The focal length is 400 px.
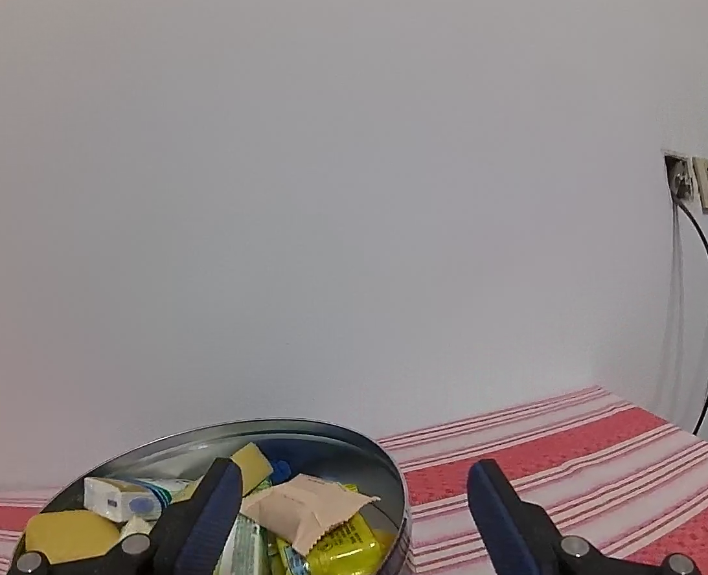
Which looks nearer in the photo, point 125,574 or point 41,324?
point 125,574

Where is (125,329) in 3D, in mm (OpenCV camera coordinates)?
(-246, 37, 380)

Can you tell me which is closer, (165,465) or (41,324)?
(165,465)

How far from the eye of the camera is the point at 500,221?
0.430 metres

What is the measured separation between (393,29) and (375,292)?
11.67 inches

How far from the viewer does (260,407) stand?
0.408 metres

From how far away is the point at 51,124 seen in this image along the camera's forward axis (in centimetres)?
33.9

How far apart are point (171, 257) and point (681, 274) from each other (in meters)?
0.708

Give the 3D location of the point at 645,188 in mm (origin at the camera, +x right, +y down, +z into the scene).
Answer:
(409, -161, 448)

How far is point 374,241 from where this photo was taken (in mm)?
415

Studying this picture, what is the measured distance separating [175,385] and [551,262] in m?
0.456

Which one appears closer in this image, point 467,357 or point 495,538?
point 495,538

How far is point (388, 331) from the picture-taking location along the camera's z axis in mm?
425

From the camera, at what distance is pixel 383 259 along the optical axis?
1.370ft

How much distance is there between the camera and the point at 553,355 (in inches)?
18.04

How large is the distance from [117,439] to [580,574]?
1.547ft

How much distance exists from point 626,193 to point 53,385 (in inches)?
30.20

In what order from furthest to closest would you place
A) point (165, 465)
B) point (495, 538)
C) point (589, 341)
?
point (589, 341), point (165, 465), point (495, 538)

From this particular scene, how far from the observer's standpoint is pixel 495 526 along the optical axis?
0.265ft

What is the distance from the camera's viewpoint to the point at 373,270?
1.369ft

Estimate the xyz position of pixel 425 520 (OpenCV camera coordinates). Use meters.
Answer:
(0.059, 0.186, 0.280)

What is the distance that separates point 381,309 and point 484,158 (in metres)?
0.206

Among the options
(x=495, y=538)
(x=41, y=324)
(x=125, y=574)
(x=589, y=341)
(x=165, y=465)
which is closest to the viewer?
(x=125, y=574)
